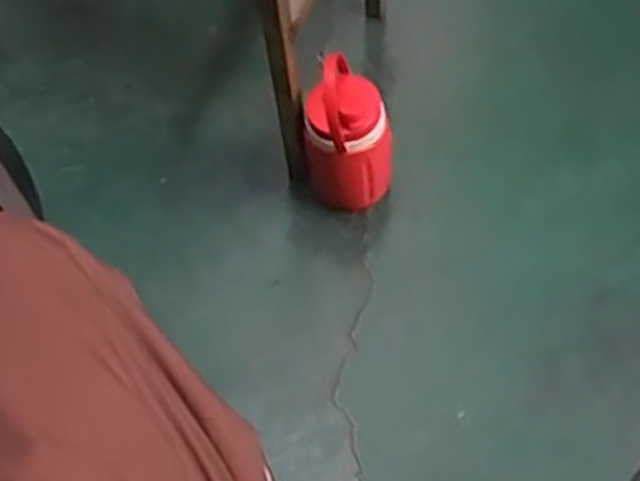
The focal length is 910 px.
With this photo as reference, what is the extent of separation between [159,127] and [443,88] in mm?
495

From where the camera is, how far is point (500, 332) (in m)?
1.324

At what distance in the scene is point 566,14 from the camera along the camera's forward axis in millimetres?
1676

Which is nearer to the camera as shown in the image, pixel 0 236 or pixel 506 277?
pixel 0 236

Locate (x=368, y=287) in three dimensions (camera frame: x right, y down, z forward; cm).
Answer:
(7.3, 7.0, 135.7)

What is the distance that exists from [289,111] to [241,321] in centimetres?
32.1

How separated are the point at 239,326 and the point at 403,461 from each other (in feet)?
1.004

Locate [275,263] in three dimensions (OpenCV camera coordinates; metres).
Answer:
(-0.068, 0.035, 1.365)

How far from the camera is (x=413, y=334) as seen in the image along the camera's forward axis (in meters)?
1.322

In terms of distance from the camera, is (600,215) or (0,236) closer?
(0,236)

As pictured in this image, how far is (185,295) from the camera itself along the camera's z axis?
52.78 inches

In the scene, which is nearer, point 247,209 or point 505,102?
point 247,209

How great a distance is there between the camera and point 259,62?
1553 mm

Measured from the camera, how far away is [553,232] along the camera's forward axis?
142.4cm

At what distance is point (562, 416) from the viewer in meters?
1.241

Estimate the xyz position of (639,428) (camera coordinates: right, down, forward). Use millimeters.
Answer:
(426, 250, 1217)

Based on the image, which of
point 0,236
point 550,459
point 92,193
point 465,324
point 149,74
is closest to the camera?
point 0,236

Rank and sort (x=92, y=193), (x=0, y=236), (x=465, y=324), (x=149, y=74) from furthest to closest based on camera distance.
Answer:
(x=149, y=74) > (x=92, y=193) > (x=465, y=324) > (x=0, y=236)

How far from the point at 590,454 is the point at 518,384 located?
13.5 centimetres

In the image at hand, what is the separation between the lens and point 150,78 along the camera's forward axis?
1.597 m

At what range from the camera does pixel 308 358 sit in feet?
4.270

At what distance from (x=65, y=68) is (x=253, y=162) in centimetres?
40.9

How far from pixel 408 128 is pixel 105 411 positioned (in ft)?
3.524
